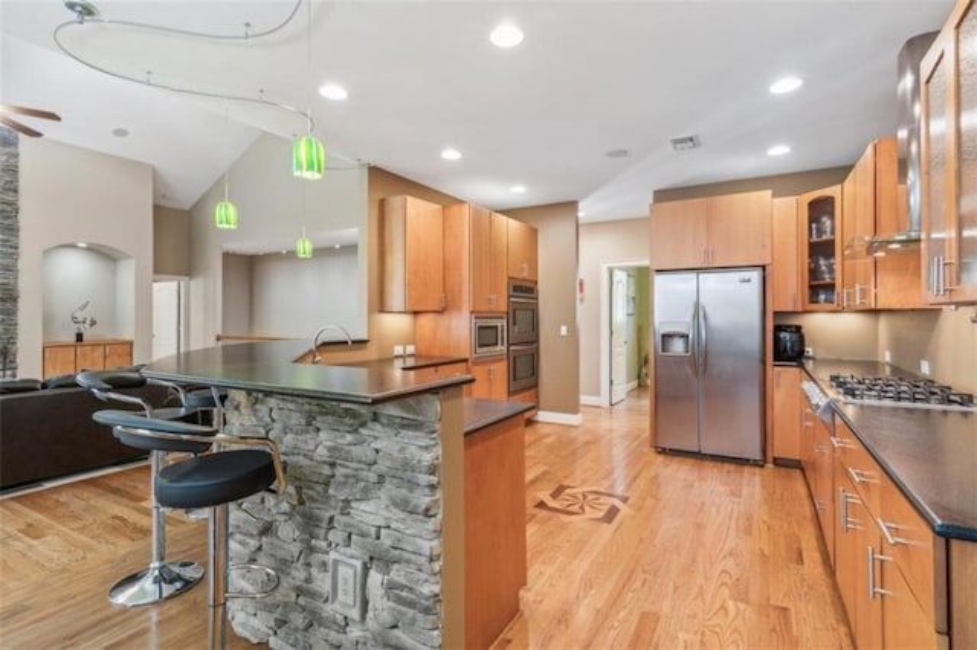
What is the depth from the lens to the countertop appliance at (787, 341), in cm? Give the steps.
Edge pixels: (788, 323), (788, 363)
True size across the view ≈ 35.5 cm
Size in pixels = 363 - 323 = 40 px
Focal length ≈ 470 px
Distance = focal length · true size / size in pixels = 470 · 35.5 / 40 = 417.1 cm
